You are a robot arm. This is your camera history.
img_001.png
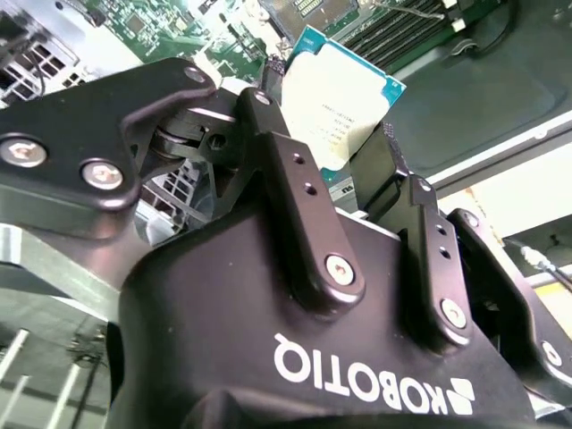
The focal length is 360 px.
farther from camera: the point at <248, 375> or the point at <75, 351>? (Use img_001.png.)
the point at <75, 351>
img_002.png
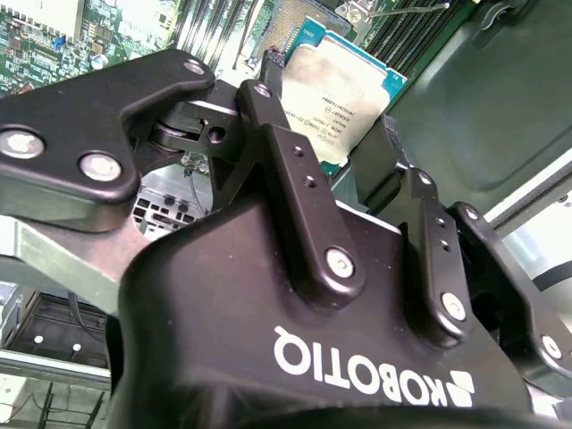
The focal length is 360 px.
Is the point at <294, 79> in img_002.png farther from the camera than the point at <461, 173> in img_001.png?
no
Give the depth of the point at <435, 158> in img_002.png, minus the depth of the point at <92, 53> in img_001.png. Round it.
-10 cm
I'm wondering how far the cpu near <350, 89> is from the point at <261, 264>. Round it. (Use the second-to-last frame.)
~9 cm
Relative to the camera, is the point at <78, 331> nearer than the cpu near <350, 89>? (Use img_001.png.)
no
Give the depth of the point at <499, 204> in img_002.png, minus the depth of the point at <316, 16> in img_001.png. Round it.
-12 cm
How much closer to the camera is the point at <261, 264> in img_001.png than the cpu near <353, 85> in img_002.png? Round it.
6 cm
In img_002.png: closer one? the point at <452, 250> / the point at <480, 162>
the point at <452, 250>
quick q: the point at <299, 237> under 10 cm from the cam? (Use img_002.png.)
yes
